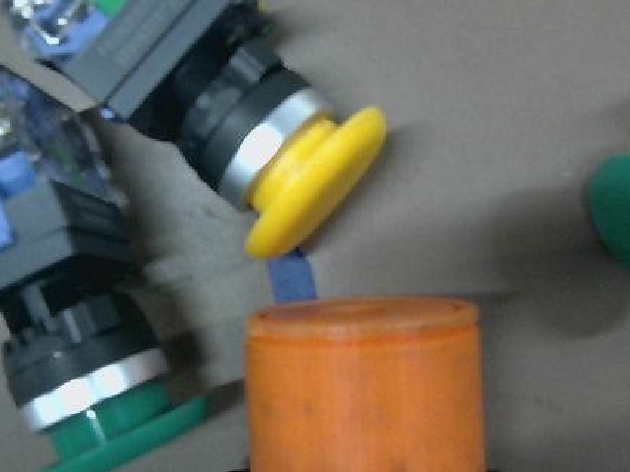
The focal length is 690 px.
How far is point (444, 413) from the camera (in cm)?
11.4
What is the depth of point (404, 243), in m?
0.160
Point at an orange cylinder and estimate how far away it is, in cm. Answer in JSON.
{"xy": [366, 389], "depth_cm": 11.0}
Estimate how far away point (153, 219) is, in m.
0.163
